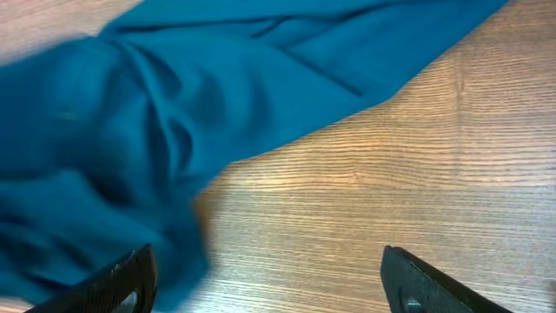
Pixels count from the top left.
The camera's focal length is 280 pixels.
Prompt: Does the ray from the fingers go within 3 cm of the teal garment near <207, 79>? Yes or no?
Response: No

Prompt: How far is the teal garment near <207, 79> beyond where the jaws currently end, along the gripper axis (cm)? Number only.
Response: 19.4

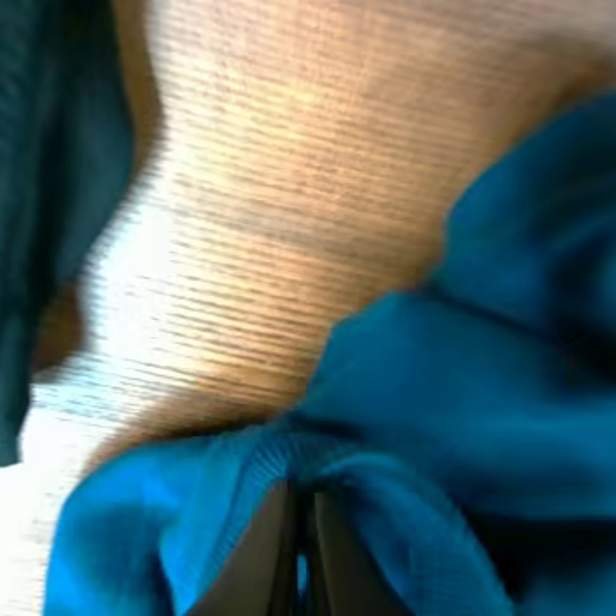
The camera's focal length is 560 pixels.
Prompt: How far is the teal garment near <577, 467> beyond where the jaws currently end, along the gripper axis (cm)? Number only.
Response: 1.3

